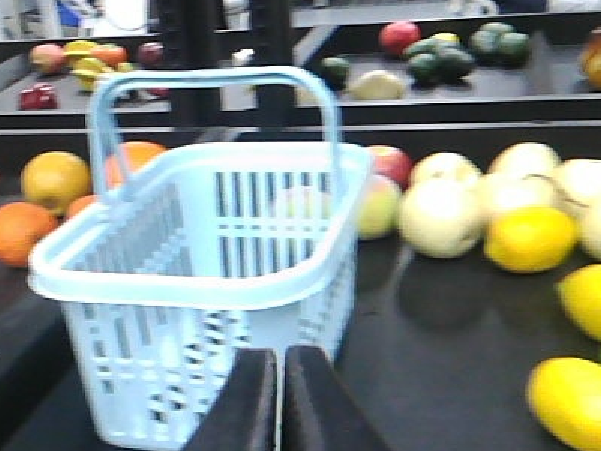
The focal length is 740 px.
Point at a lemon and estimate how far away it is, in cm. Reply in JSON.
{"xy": [598, 292], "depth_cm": 59.2}
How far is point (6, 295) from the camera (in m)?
0.79
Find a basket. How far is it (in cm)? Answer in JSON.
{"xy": [219, 253], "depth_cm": 72.1}
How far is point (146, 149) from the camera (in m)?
0.95
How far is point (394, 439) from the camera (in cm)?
52.4
